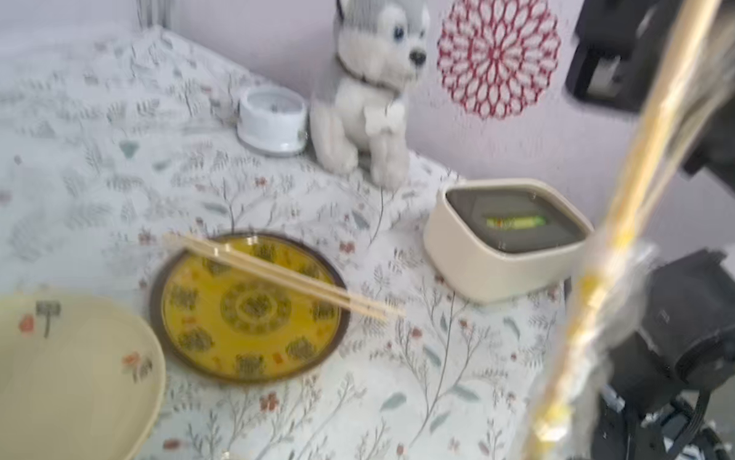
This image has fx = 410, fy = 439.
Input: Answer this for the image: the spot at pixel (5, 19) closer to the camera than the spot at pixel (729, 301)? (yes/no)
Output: No.
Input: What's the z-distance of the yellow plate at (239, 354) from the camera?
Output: 12.6 inches.
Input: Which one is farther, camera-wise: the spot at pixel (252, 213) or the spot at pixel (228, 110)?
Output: The spot at pixel (228, 110).
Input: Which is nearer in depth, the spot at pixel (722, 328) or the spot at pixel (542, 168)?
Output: The spot at pixel (722, 328).
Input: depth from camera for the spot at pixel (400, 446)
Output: 11.5 inches.
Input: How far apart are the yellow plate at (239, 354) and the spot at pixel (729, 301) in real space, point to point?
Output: 14.4 inches.
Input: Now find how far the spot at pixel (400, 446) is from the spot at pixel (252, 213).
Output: 10.2 inches.
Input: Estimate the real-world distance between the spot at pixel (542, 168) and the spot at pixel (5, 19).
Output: 28.1 inches.
